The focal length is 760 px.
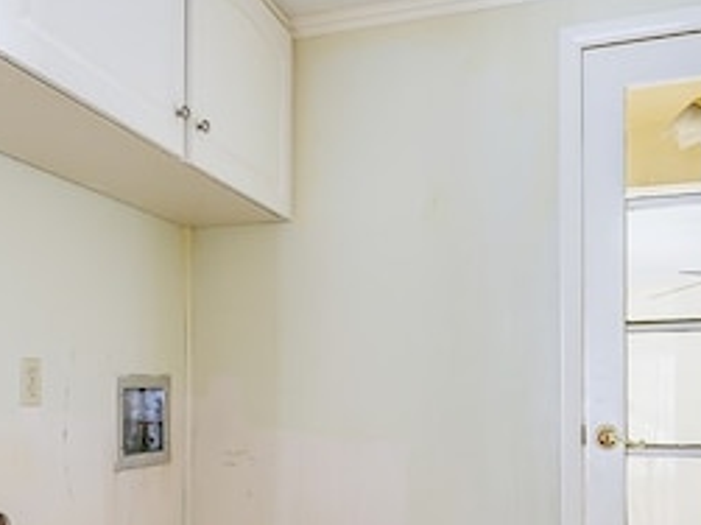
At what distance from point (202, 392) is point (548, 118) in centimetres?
135

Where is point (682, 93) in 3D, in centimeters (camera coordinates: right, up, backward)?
(90, 44, -223)

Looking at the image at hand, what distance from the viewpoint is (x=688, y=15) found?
222cm

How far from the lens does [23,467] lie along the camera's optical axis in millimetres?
1735

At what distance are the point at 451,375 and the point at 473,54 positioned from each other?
0.95 m

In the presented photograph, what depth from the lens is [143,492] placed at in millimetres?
2173

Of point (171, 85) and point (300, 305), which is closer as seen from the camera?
point (171, 85)

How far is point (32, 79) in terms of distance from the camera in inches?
55.7

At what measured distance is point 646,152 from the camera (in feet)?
7.29

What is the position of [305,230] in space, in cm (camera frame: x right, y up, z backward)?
(-15, 8, -245)

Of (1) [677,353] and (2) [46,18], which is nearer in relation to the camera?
(2) [46,18]

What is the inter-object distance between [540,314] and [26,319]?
1377 millimetres

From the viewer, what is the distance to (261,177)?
2.25 meters

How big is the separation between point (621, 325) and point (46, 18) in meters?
1.59

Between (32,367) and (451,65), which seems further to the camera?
(451,65)

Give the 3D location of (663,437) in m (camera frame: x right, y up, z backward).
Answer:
(0.86, -0.49, -2.07)

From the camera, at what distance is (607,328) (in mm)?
2128

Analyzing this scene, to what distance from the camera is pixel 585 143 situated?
2240 millimetres

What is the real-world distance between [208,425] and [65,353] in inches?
25.6

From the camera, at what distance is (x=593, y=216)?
7.21 ft

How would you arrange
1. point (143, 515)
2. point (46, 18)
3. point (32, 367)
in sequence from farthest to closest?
1. point (143, 515)
2. point (32, 367)
3. point (46, 18)

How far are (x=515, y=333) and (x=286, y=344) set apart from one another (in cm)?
71

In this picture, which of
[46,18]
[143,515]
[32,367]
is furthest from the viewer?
[143,515]
